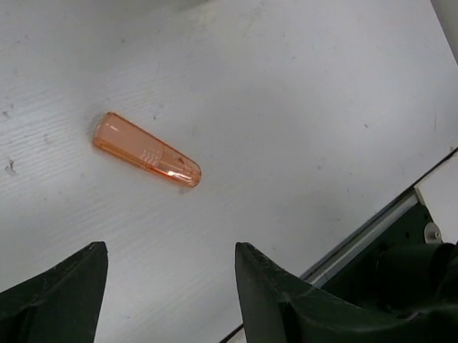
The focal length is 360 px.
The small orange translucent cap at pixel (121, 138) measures 2.4 cm across.
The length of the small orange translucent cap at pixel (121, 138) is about 8.4 cm.
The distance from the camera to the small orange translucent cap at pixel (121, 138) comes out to 25.1 cm.
